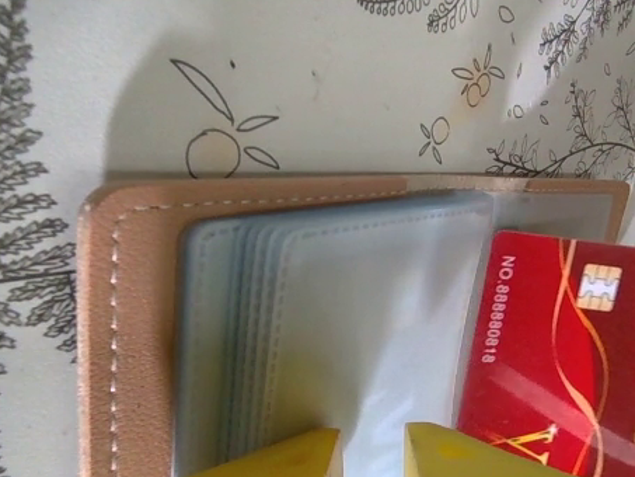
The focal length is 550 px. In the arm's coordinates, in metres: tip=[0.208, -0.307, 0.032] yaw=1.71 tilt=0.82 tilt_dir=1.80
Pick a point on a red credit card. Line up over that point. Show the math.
Red credit card: pixel (582, 350)
Going straight down, the gripper lands at: (345, 434)
Offset right in the picture ≈ 0.063 m
Offset up in the picture ≈ -0.005 m, after correcting for the viewing angle (in raw pixels, the point is above the landing spot)
Picture right, in the arm's axes = (cos(yaw), sin(yaw)) = (cos(1.71), sin(1.71)) = (-0.139, 0.990)
Picture up, in the arm's axes = (-sin(yaw), cos(yaw)) = (-0.990, -0.139)
Move = offset right × picture right + offset up × picture up = 0.063 × (-0.139, 0.990) + (-0.005) × (-0.990, -0.139) = (-0.004, 0.063) m
Goal = tip + move = (0.208, -0.307) + (-0.004, 0.063) = (0.204, -0.244) m
Distance to move = √((-0.004)² + 0.063²) = 0.063 m
Already lined up (within 0.02 m)? 0.063 ≥ 0.02, so no
